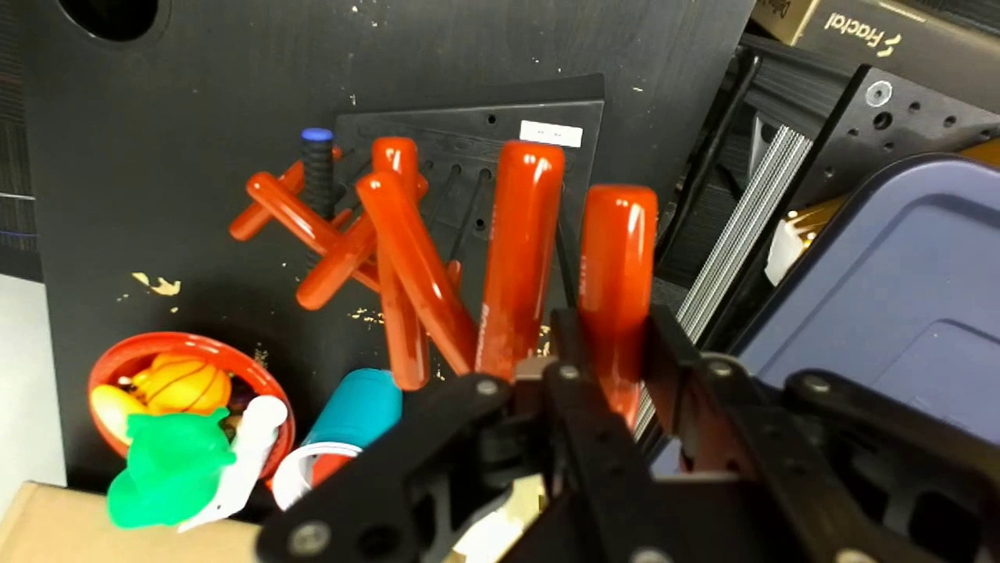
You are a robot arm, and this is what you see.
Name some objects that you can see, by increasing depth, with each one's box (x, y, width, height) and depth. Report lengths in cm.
black metal bracket: [334, 75, 271, 235], 42.4 cm
green plastic toy: [107, 408, 129, 121], 42.5 cm
orange toy basketball: [132, 353, 99, 62], 45.7 cm
yellow plastic toy: [90, 385, 58, 60], 47.4 cm
cardboard box: [752, 0, 248, 113], 47.5 cm
red bowl: [88, 332, 207, 147], 47.9 cm
blue cup: [302, 368, 100, 81], 49.6 cm

